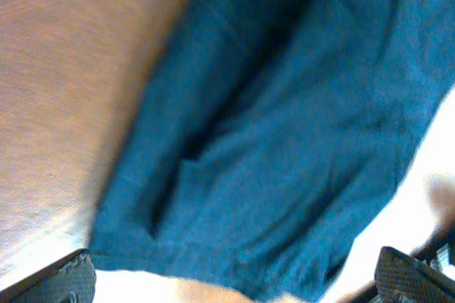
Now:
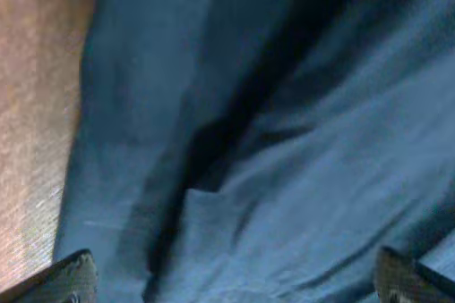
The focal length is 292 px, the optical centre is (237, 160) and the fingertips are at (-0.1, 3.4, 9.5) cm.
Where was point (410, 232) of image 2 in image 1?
[308, 208]
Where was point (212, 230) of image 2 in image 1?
[193, 189]
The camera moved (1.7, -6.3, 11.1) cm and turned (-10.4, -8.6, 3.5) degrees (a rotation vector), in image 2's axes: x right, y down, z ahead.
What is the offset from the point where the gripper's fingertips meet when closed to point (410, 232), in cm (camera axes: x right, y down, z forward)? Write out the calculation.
Same point in image 1: (308, 208)
Lens distortion: small
Corrected for the turn = (308, 208) rotated by (10.4, 8.6, -3.5) degrees = (357, 150)
Disparity in y = 150 - 232 = -82 px
Pixels from centre = 150 - 160 = -10 px
Depth = (focal length * move down - pixels from centre * move ahead) / disparity = (292 * (-6.3) - (-10) * 11.1) / (-82) = (-1839.6 - (-111)) / (-82) = -1728.6 / (-82) = 21.1 cm
Right of the camera: about 12.7 cm
Down from the camera: about 5.3 cm
From the fingertips = (right, down, depth) - fingertips = (12.7, 5.3, 21.1) - (-0.1, 3.4, 9.5) = (12.8, 1.9, 11.6) cm
Between the fingers? no
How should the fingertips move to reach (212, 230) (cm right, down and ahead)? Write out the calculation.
Same point in image 1: (193, 189)
Lens distortion: small
Corrected for the turn = (193, 189) rotated by (10.4, 8.6, -3.5) degrees = (238, 137)
Disparity in y = 137 - 230 = -93 px
Pixels from centre = 137 - 160 = -23 px
Depth = (focal length * move down - pixels from centre * move ahead) / disparity = (292 * (-6.3) - (-23) * 11.1) / (-93) = (-1839.6 - (-255.3)) / (-93) = -1584.3 / (-93) = 17.0 cm
Right of the camera = (x - centre x) * depth / focal length = (212 - 237) * 17.0 / 292 = -1.5 cm
Down from the camera = (y - centre y) * depth / focal length = (230 - 160) * 17.0 / 292 = 4.1 cm
From the fingertips = (right, down, depth) - fingertips = (-1.5, 4.1, 17.0) - (-0.1, 3.4, 9.5) = (-1.4, 0.7, 7.5) cm
Between the fingers? no
